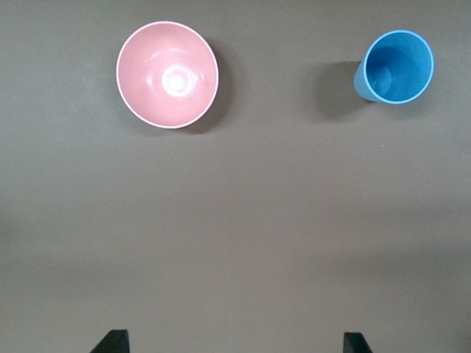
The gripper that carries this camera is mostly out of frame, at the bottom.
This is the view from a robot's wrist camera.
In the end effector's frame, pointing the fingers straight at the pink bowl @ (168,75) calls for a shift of 0.121 m to the left and 0.206 m up.
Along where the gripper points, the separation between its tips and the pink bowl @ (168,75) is 0.381 m.
